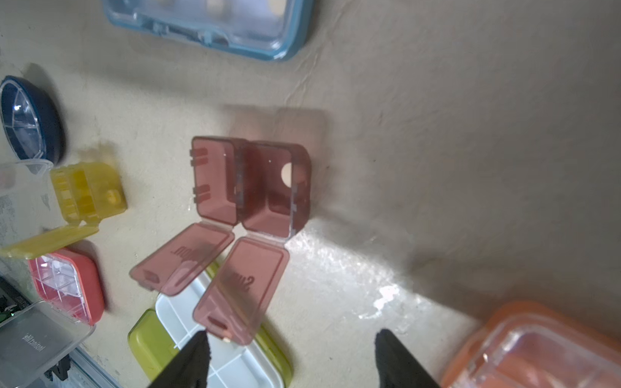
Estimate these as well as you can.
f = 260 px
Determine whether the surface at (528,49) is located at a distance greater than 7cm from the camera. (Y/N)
Y
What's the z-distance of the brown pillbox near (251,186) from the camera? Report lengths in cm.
11.8cm
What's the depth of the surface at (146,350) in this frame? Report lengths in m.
0.206m
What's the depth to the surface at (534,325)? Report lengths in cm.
9.1cm
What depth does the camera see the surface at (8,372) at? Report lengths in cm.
19.2cm
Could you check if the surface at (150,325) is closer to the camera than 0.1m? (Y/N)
N
